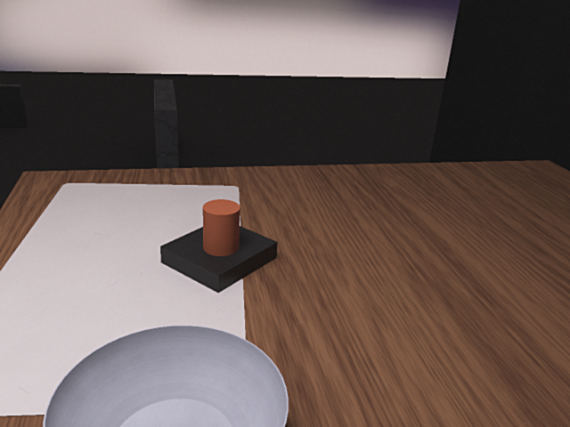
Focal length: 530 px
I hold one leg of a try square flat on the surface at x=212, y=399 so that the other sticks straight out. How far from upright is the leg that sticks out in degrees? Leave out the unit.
39
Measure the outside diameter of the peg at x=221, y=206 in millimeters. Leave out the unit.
46
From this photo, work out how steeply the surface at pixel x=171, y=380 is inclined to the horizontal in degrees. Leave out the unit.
43
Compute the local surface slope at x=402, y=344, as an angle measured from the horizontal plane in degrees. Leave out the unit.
0
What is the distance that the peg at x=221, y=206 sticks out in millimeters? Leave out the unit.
57
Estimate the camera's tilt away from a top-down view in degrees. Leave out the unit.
64
